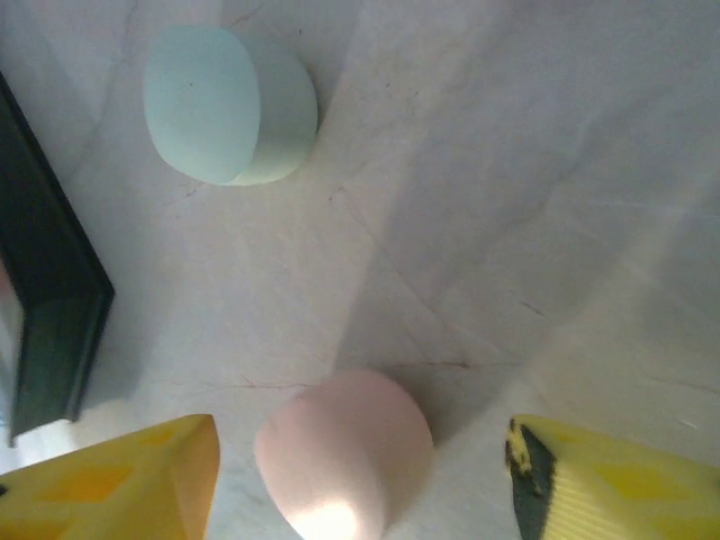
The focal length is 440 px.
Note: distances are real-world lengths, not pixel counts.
How far is the point at (353, 249) located from the point at (295, 142)? Answer: From the point at (353, 249) to the point at (295, 142) it is 0.033 metres.
depth check: the point at (582, 109) beyond the point at (182, 207)? Yes or no? Answer: No.
How far away from the viewer does the point at (295, 142) sit? Answer: The point at (295, 142) lies at roughly 0.118 metres from the camera.
Looking at this photo, is the point at (647, 33) farther from the camera than the point at (353, 249)? Yes or no? Answer: No.
In terms of distance to the camera, which is greater: the point at (623, 304) or the point at (416, 295)? Answer: Depth comparison of the point at (623, 304) and the point at (416, 295): the farther is the point at (416, 295).
Length of the straight line joining the point at (582, 109) and the point at (182, 207)? Answer: distance from the point at (582, 109) to the point at (182, 207) is roughly 0.152 metres
